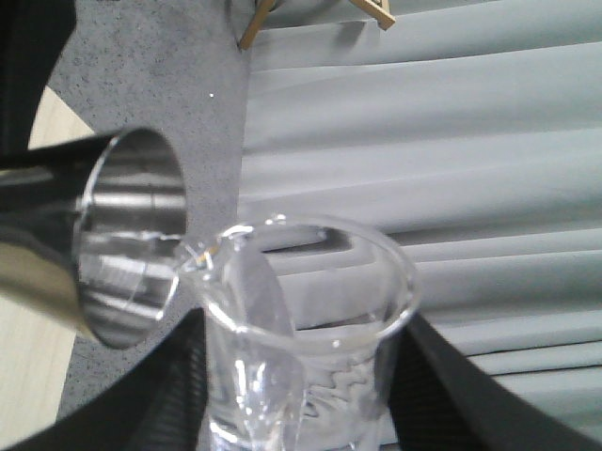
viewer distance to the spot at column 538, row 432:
0.065 meters
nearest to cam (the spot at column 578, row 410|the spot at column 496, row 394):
the spot at column 496, row 394
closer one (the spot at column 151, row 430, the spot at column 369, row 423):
the spot at column 151, row 430
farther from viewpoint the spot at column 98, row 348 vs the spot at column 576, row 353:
the spot at column 576, row 353
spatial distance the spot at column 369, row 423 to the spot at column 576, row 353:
0.518 meters
